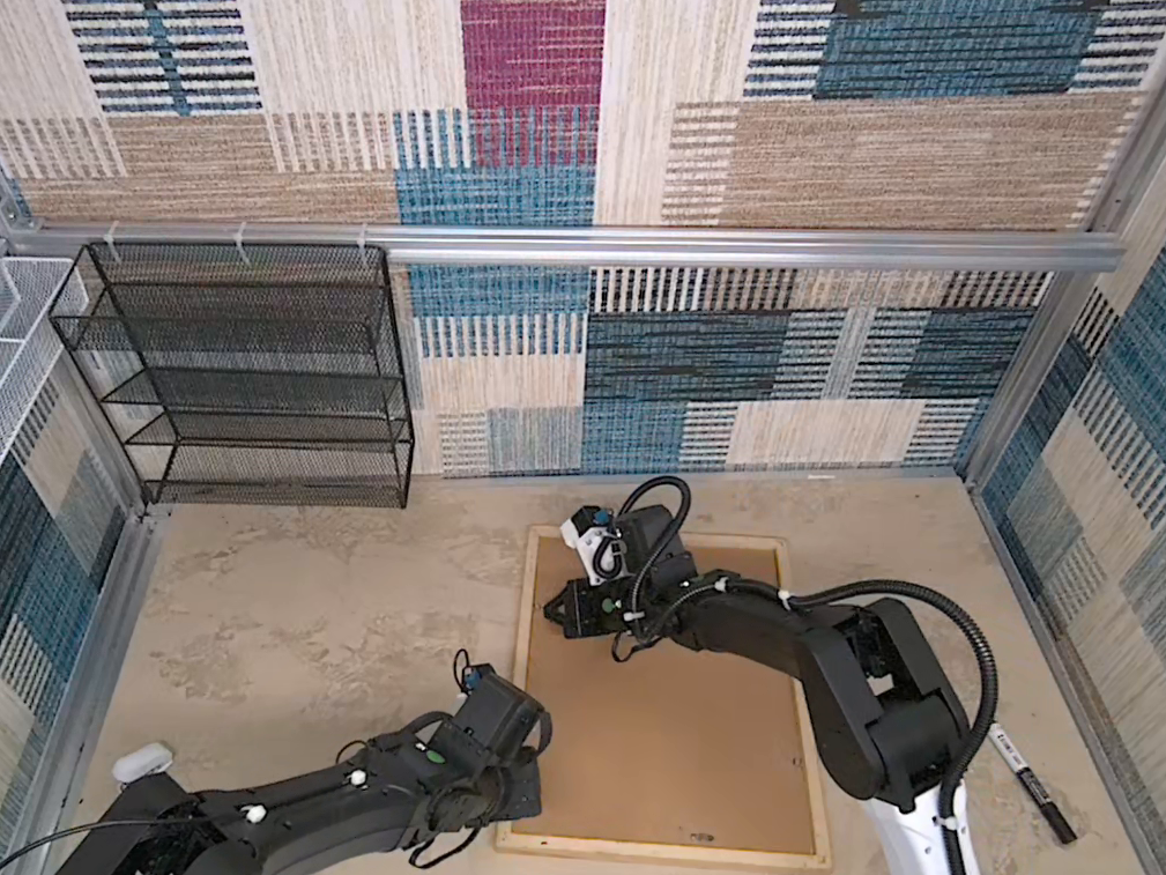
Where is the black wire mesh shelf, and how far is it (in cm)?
(225, 373), 112.4 cm
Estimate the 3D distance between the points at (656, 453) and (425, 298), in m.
0.400
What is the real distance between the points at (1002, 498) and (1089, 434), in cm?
19.9
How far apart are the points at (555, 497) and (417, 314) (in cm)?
30.2
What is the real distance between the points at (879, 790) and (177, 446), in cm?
95.3
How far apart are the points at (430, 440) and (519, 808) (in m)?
0.583
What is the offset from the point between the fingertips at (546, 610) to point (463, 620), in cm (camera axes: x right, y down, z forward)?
-10.2, 1.3, 2.4
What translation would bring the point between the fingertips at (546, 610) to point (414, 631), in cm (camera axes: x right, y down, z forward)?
-16.2, 2.6, 0.9
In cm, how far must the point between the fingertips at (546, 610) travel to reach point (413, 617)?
16.7
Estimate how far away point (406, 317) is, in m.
1.077
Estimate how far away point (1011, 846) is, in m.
0.899
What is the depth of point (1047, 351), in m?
1.098
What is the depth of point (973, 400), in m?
1.190
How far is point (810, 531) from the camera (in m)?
1.193
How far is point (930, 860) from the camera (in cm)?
63.6
